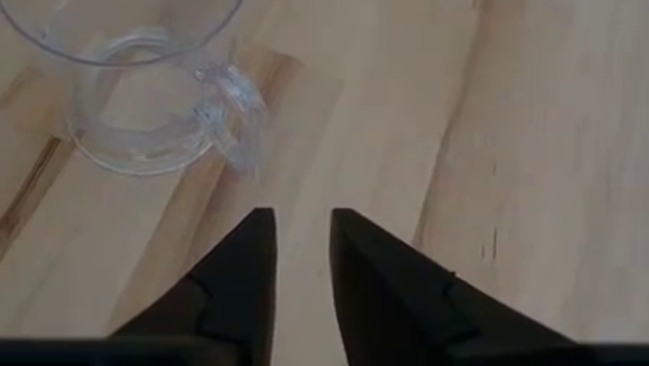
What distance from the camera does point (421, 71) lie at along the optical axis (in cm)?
25.0

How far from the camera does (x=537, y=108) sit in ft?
0.840

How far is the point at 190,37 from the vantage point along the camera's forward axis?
231 mm

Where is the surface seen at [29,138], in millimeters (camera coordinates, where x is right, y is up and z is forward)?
(-116, 17, 200)

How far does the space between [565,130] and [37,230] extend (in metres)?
0.226

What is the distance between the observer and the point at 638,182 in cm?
25.2

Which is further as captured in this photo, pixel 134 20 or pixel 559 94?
pixel 559 94

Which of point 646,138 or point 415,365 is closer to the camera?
point 415,365

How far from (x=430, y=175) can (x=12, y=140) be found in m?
0.169

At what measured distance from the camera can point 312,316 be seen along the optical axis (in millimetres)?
202

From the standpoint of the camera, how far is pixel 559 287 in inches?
8.95

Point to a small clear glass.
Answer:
(129, 22)

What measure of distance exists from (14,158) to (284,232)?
10.9 centimetres

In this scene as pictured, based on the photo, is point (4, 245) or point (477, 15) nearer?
point (4, 245)

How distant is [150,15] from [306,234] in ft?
0.389

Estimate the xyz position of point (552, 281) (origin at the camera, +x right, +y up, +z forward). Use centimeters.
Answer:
(8.8, -3.8, 22.7)

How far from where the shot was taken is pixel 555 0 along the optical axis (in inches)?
11.09

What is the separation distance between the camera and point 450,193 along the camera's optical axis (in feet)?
0.759
